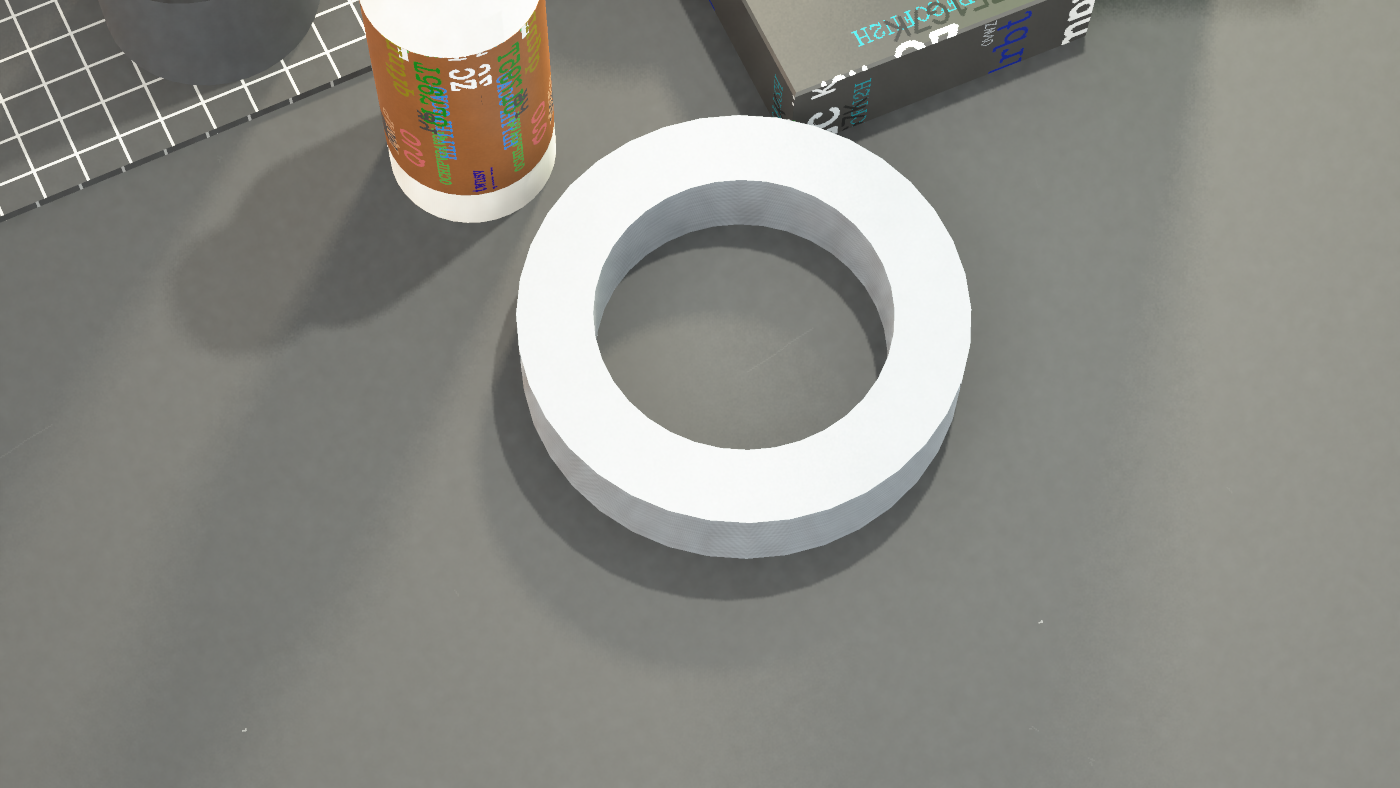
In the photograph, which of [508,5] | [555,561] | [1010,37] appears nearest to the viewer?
[508,5]

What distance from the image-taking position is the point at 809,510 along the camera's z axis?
2.076 feet

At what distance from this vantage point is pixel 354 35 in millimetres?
713

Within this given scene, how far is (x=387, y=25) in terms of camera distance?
614mm

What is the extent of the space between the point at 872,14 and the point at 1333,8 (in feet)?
0.45

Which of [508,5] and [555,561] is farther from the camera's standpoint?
[555,561]

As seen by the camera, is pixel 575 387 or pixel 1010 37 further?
pixel 1010 37

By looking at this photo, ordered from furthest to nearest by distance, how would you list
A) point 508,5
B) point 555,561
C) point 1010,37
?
point 1010,37 > point 555,561 > point 508,5

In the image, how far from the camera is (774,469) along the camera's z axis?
63.7 cm

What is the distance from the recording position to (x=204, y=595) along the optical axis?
0.65 m

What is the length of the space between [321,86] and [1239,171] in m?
0.25

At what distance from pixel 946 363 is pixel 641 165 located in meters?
0.10

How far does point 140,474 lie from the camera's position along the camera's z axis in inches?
26.02

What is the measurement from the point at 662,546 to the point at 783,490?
38mm

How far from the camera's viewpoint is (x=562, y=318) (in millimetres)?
654

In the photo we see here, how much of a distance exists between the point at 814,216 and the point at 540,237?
7.2 centimetres

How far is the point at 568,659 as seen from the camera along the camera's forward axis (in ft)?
2.10

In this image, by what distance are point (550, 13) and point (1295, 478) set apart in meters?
0.24

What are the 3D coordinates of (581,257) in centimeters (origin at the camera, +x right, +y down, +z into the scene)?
(-3.0, -3.5, 66.1)

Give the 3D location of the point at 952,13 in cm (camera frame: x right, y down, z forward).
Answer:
(6.7, -10.0, 68.7)

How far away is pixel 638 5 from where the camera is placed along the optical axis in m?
0.72

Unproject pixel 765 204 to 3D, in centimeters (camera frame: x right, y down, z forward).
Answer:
(1.7, -5.0, 68.2)
